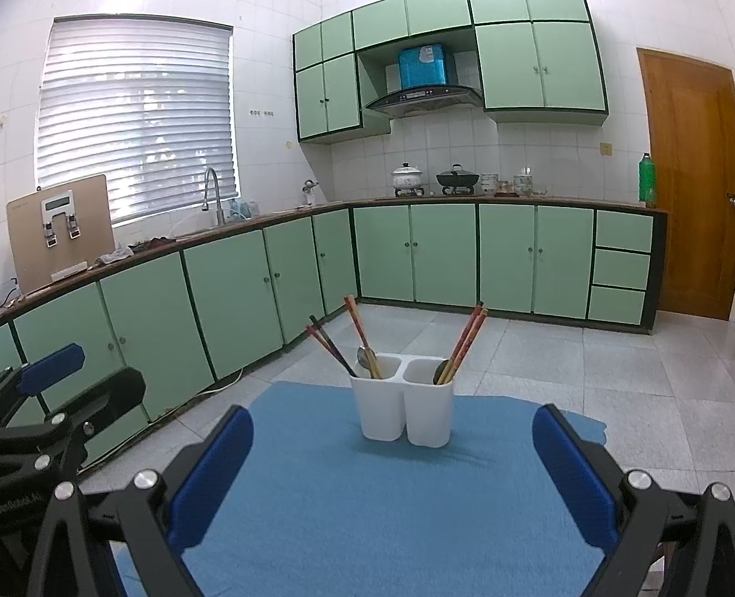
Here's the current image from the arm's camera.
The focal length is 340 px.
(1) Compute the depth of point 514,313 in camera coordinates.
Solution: Point 514,313 sits about 2.04 m away.
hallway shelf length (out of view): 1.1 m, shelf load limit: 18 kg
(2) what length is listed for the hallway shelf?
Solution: The hallway shelf is listed as 1.1 m long.
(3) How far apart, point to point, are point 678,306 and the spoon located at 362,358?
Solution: Looks like 2.67 m.
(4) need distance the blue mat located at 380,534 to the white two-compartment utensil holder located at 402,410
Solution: I get 0.19 m.
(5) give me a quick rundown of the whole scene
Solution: It's a kitchen with green cabinets along two walls, a window with blinds on the left and a wooden door on the right. In front is a surface covered in blue cloth, with a white two-cup holder containing chopsticks and spoons. Dark gripper fingers with blue pads show at the lower left and right.
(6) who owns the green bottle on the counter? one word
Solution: Unknown
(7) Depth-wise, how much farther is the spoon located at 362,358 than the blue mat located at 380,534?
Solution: Roughly 0.17 m.
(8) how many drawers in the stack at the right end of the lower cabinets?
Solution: Three drawers.
